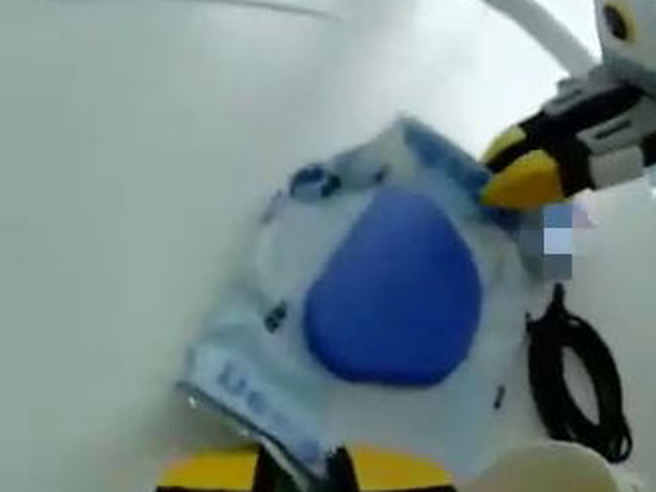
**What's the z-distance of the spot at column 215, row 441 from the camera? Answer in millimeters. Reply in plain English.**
115 millimeters, roughly.

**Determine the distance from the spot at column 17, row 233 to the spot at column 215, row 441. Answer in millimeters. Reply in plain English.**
Just about 97 millimeters.

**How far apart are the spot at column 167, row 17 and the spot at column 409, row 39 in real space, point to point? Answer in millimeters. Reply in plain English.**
About 310 millimeters.

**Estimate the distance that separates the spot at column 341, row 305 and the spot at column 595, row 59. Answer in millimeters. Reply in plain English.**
Approximately 2421 millimeters.

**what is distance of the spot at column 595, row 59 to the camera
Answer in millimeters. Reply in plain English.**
1797 millimeters.

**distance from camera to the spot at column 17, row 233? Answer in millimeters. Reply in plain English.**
I'd estimate 118 millimeters.

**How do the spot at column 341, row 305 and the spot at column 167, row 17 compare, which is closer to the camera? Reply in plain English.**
I'd say the spot at column 341, row 305.

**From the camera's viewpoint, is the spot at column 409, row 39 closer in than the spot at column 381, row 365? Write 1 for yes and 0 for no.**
0

